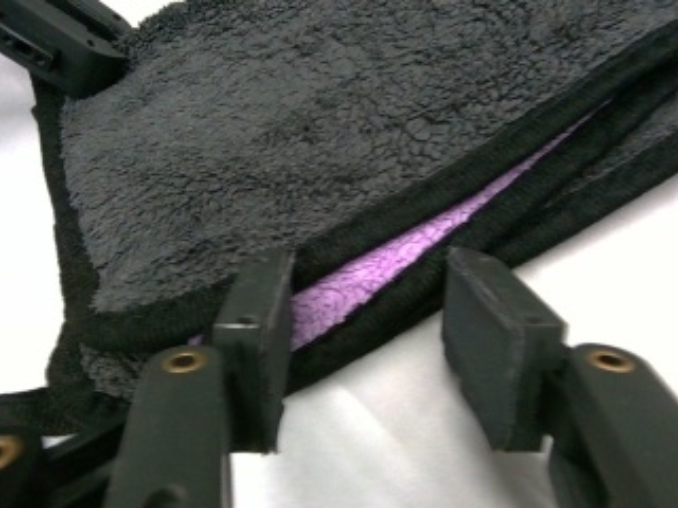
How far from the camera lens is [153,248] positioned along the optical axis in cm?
11.0

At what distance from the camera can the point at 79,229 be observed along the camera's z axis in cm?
12.6

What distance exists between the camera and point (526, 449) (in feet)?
0.23

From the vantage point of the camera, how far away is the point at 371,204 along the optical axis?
3.86 inches

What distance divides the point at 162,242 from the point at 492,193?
0.08 meters

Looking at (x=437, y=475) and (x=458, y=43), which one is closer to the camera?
(x=437, y=475)

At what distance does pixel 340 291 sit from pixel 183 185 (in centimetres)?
5.4

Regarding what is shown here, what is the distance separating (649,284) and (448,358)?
55mm

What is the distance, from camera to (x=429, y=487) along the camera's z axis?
98 millimetres

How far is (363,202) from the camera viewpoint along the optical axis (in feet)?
0.33

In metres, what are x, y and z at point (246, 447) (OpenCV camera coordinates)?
(-0.015, 0.031, 0.073)

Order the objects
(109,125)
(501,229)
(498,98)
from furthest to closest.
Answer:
(109,125)
(498,98)
(501,229)

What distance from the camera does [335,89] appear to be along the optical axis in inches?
5.00

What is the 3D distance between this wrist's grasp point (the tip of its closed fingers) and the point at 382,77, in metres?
0.06

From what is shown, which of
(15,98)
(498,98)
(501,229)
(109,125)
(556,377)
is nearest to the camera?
(556,377)

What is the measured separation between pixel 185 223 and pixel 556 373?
8.6 cm

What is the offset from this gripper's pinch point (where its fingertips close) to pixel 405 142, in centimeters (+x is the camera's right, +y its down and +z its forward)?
(1.1, -3.5, 0.8)

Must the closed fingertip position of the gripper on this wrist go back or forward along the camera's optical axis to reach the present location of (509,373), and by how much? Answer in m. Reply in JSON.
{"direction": "back", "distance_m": 0.045}

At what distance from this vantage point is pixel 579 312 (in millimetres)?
109

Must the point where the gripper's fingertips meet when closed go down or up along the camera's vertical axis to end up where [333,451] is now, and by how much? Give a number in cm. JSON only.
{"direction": "down", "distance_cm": 3.9}

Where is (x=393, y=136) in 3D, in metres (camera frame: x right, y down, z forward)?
(0.014, -0.031, 0.123)

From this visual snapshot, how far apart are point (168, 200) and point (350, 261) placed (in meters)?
0.05

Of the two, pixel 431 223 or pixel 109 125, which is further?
pixel 109 125

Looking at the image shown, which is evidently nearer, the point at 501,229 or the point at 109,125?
the point at 501,229

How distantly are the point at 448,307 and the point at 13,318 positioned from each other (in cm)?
13.6

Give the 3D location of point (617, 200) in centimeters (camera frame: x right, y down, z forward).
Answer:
(6.9, -1.3, 11.4)

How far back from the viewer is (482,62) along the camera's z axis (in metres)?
0.12
